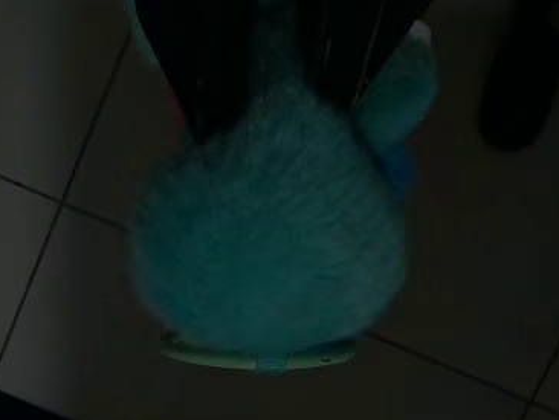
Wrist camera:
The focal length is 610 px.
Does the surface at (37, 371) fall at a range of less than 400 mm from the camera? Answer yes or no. no
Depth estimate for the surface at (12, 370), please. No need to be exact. 707 mm
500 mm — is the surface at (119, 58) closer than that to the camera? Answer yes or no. no
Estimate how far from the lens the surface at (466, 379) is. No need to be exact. 768 mm
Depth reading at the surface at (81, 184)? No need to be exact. 682 mm
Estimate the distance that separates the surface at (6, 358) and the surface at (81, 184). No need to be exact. 239 mm
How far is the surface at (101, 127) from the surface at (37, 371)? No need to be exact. 312 mm
